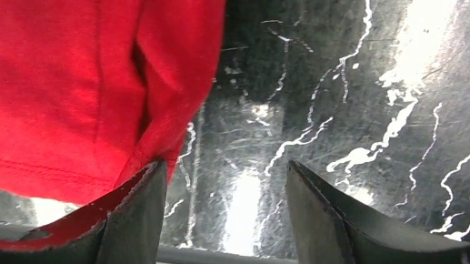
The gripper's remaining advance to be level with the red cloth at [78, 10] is 3.3 cm.
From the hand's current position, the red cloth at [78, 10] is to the left.
